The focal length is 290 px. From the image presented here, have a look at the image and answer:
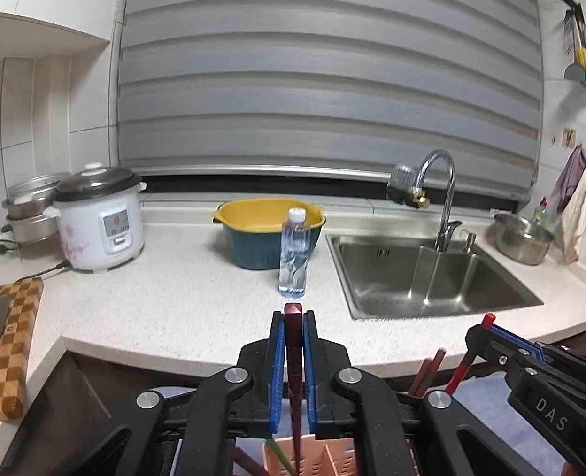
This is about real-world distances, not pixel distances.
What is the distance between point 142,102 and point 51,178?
39.0cm

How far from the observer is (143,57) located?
2.430 feet

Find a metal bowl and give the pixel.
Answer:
(523, 233)

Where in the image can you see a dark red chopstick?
[294,362]

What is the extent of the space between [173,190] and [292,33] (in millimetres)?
680

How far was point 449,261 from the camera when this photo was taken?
87.8cm

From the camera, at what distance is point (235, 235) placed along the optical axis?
644 mm

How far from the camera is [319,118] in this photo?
0.862m

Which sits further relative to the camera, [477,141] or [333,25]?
[477,141]

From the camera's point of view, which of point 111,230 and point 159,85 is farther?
point 159,85

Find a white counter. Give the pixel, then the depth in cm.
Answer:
[180,305], 53.2 cm

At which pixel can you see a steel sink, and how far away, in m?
(429,277), 0.910 m

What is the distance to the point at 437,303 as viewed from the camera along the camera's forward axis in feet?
2.997

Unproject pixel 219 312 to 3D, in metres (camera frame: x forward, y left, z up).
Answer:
(0.525, 0.141, -0.142)

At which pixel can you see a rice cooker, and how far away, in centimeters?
[100, 221], 55.3 centimeters

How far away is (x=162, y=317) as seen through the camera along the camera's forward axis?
492mm

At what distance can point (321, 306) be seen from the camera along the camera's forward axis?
56.1 centimetres

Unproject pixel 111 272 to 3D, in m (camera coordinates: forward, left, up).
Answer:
(0.616, 0.452, -0.084)

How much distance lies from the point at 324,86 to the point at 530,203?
3.389ft

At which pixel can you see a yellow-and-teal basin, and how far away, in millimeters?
[267,235], 617 millimeters

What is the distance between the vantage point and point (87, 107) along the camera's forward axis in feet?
2.471

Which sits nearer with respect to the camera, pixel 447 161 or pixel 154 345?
pixel 154 345

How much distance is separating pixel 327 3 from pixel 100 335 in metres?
1.081
